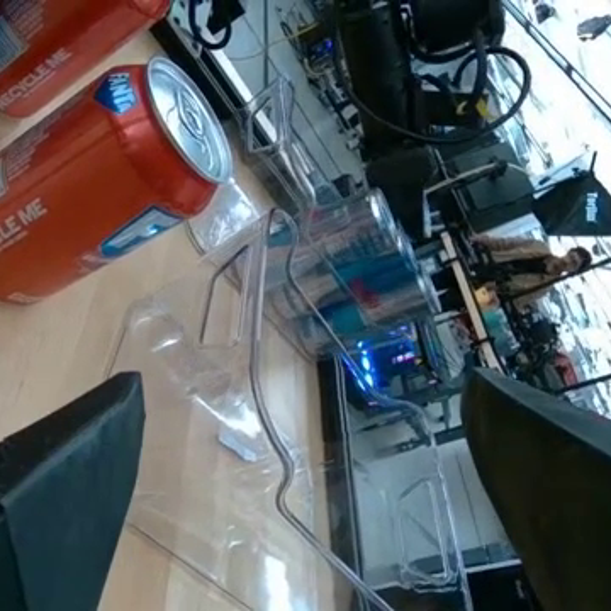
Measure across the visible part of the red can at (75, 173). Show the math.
True size ≈ 6.0 cm
Opposite edges: (45, 118), (120, 255)
Apparent size = √((120 − 45)² + (255 − 118)²) = 156 px
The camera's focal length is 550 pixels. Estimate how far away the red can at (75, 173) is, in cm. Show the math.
Distance = focal length × true size / apparent size = 550 × 6.0 / 156 = 21.2 cm
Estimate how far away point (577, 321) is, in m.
3.587
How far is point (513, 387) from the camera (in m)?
0.093
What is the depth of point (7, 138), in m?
0.306
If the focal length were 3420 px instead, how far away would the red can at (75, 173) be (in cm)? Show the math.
Distance = focal length × true size / apparent size = 3420 × 6.0 / 156 = 131.5 cm
